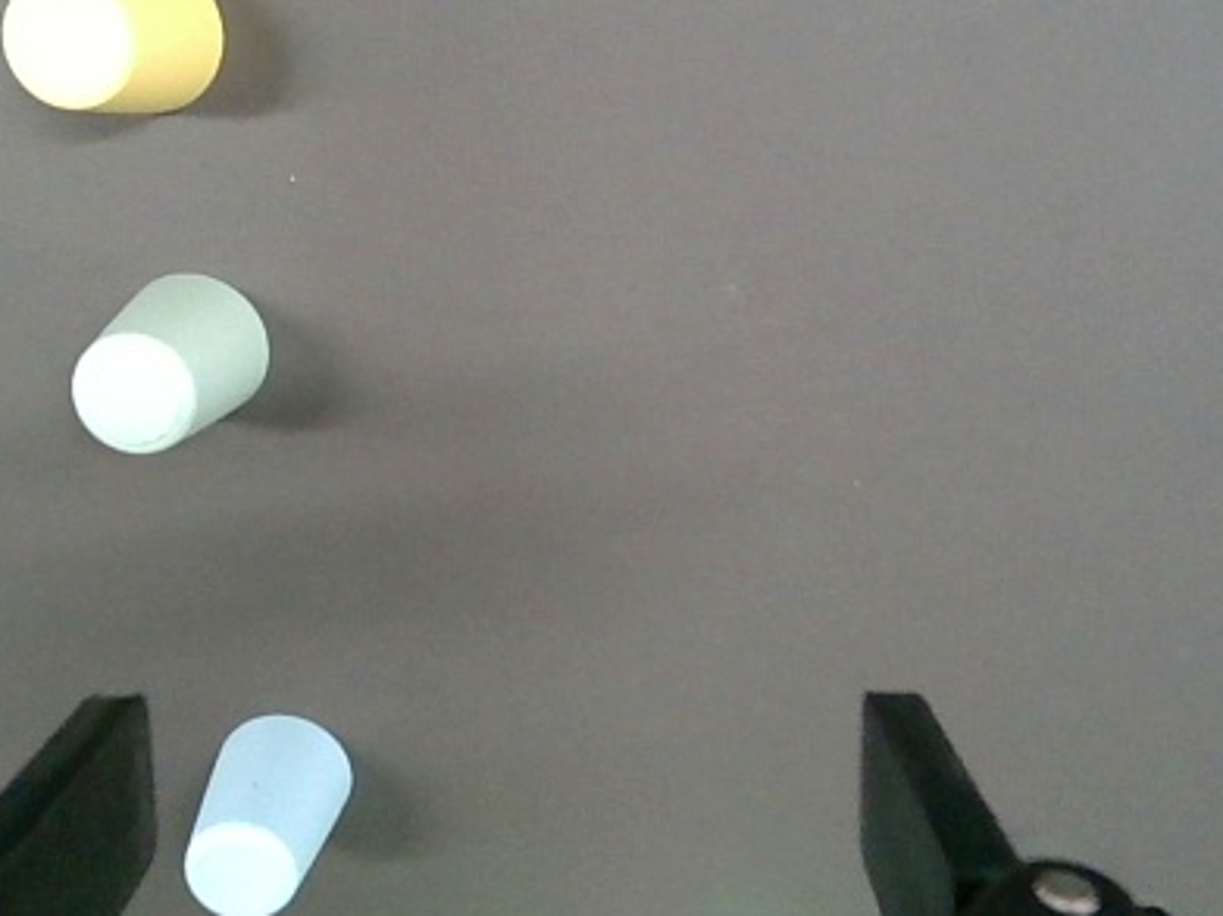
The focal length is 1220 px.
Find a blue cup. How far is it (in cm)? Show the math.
Position in the image: (267, 814)
Edge pixels: (204, 788), (324, 848)
Apparent size = sqrt((324 - 204)**2 + (848 - 788)**2) = 134 px
True size ~ 7.0 cm
Distance = focal length * true size / apparent size = 1220 * 7.0 / 134 = 63.7 cm
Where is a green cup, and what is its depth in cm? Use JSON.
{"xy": [170, 364], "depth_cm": 52.7}
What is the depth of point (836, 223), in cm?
59.2
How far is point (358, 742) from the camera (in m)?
0.676
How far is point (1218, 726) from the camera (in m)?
0.656
